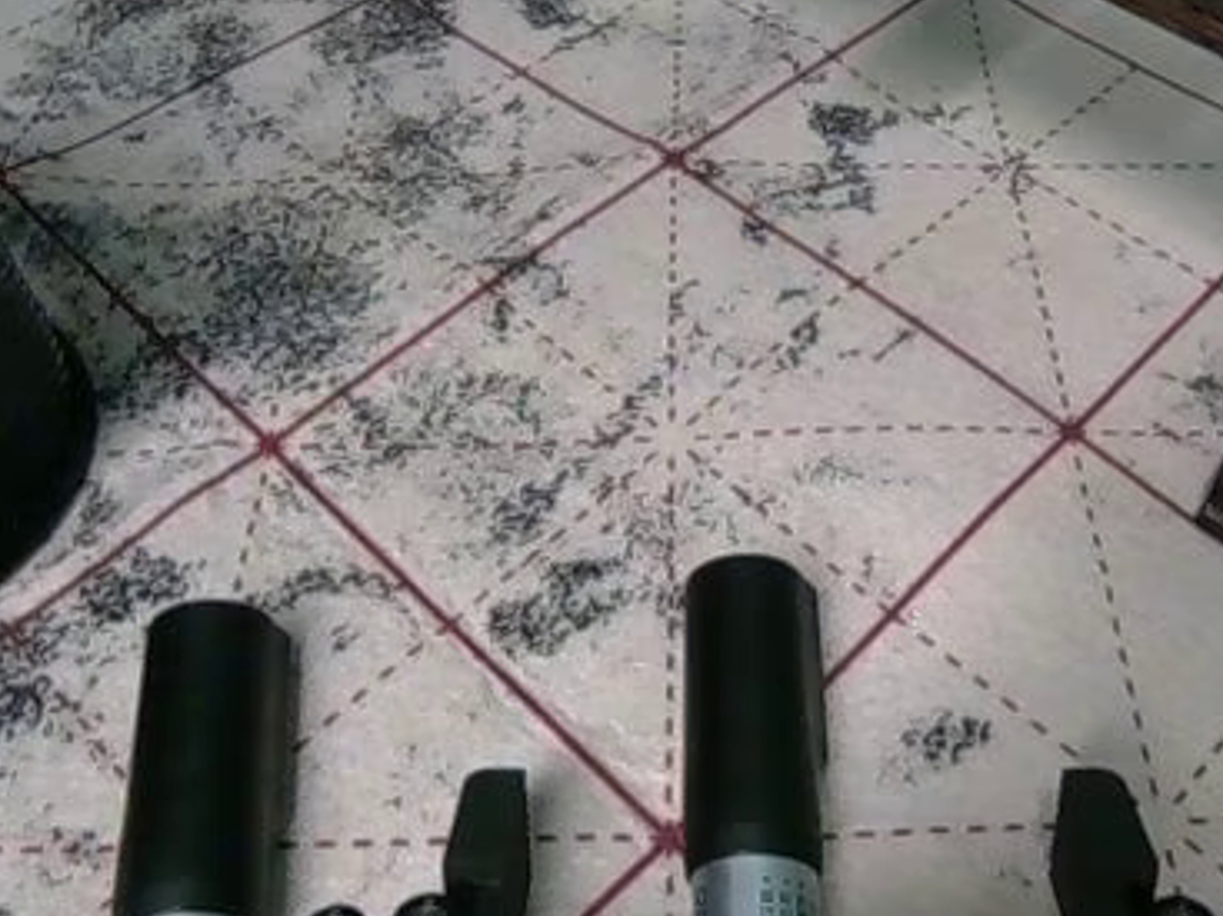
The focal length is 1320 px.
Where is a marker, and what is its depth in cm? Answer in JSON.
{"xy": [218, 687], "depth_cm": 18.4}
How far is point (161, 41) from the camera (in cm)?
30.5
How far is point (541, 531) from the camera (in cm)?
22.0
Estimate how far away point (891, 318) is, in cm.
25.0
